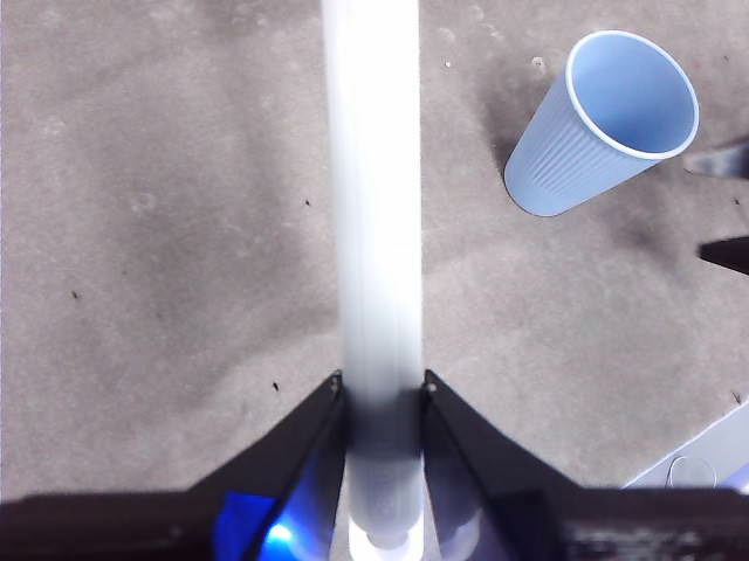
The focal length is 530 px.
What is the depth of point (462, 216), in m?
0.37
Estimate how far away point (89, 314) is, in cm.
29.9
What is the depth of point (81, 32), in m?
0.35
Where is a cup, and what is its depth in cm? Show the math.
Position in the image: (617, 113)
Opposite edges: (564, 68), (621, 182)
Span in the image = √((621 - 564)² + (182 - 68)²) = 127 px
Real span ≈ 7.5 cm
Distance from the camera = focal length · real span / span in the image = 530 · 7.5 / 127 = 31.3 cm
